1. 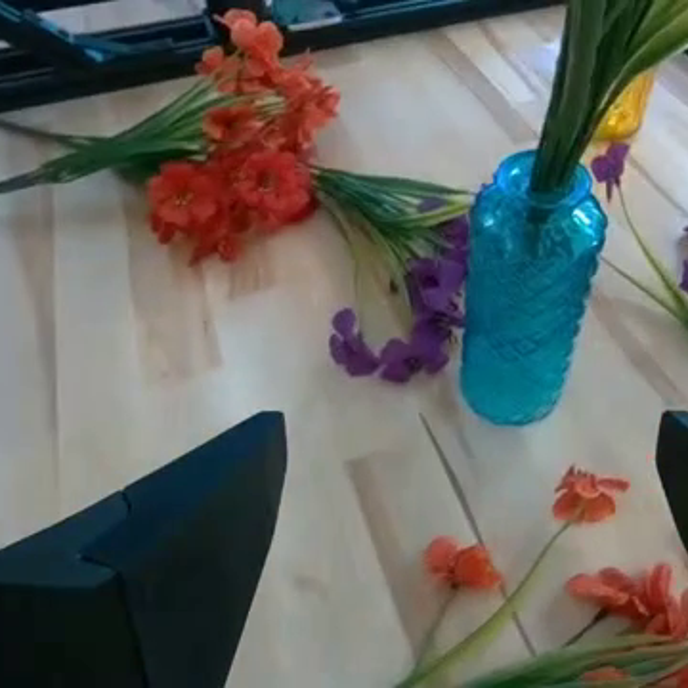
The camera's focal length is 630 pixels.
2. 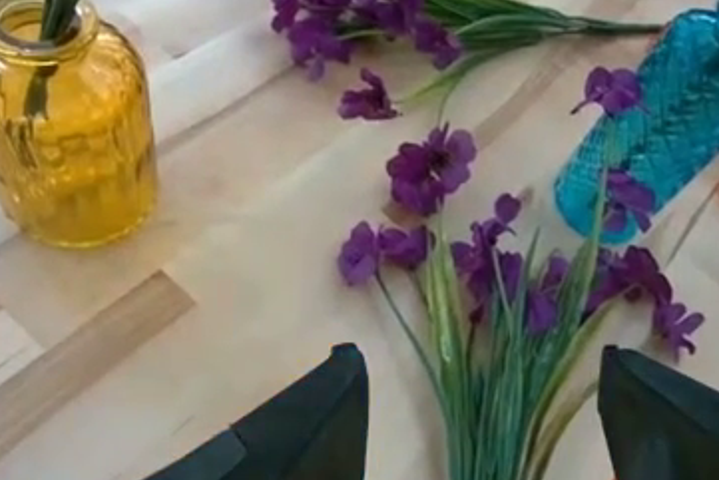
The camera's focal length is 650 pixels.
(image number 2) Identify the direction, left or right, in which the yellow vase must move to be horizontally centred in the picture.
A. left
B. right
B.
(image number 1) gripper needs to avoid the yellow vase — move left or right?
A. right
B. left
B.
